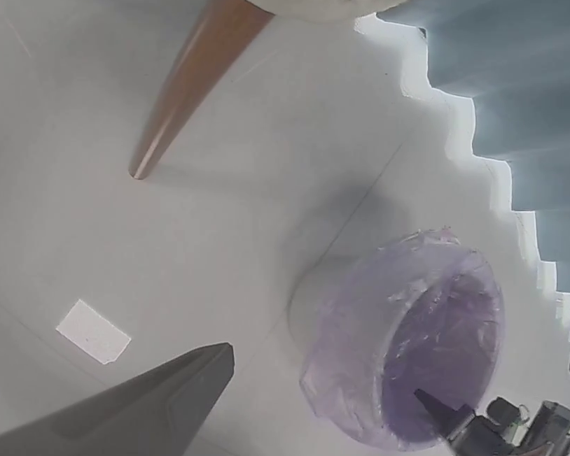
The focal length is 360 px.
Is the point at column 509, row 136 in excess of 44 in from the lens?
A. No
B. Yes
A
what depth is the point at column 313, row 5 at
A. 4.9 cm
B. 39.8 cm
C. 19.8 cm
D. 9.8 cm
D
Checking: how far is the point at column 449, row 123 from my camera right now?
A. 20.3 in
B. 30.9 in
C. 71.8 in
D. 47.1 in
B
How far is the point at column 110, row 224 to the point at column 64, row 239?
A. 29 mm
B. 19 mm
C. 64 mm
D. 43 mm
C
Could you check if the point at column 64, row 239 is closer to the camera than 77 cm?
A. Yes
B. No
A
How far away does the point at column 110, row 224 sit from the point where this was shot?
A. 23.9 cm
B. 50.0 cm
B
